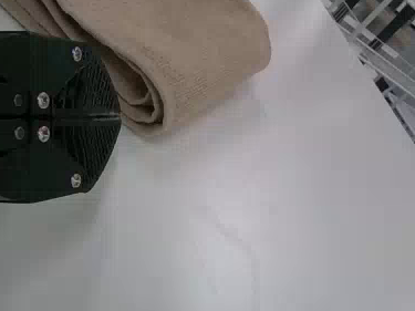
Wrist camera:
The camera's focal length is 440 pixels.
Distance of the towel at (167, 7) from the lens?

31.5 cm

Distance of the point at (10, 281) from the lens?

17.3 cm

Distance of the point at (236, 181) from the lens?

29.3 cm

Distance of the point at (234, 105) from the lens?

36.2 cm

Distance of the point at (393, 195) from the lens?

43.7 cm

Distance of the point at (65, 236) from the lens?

19.7 cm

